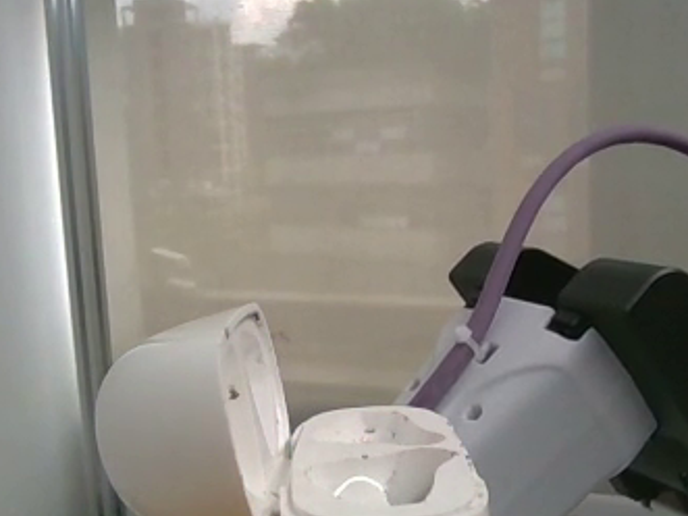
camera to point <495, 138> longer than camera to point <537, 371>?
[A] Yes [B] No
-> A
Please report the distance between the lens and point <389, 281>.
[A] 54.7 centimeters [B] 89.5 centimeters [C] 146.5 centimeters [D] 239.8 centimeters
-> B
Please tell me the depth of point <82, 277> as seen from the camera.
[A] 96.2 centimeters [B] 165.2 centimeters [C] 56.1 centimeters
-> A
